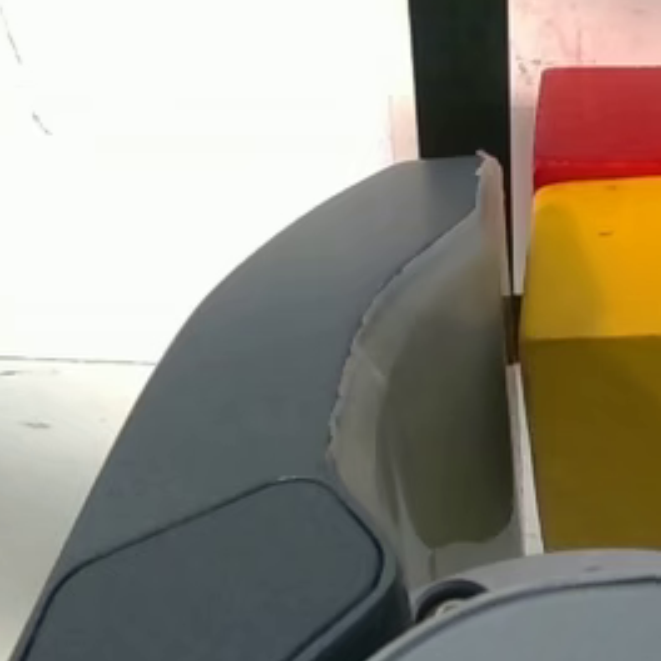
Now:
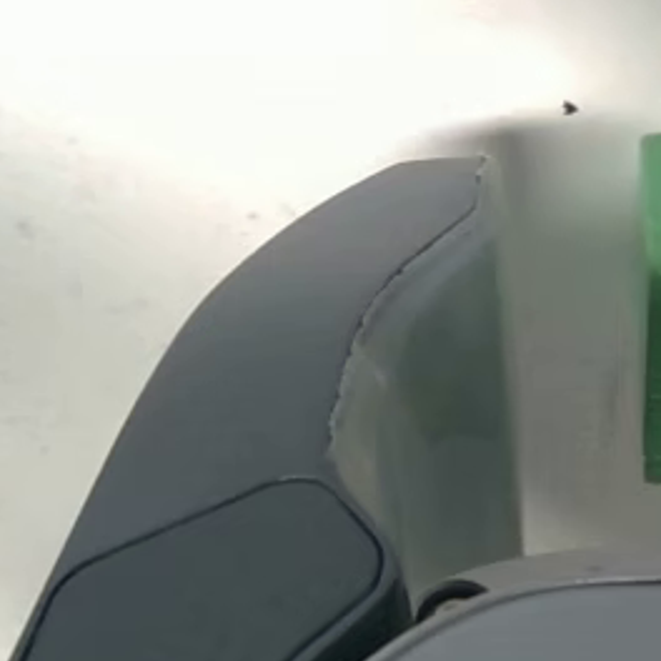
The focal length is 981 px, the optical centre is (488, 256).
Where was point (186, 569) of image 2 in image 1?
on the gripper
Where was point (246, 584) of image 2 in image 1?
on the gripper
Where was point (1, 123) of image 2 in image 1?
hidden
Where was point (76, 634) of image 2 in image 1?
on the gripper
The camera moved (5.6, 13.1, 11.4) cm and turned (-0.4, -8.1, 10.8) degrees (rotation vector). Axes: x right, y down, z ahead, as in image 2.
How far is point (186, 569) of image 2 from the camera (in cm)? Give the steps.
In image 1: it moves with the camera, so can't triangulate
Depth: about 7.0 cm
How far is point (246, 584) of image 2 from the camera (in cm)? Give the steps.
In image 1: it moves with the camera, so can't triangulate
Depth: about 6.8 cm
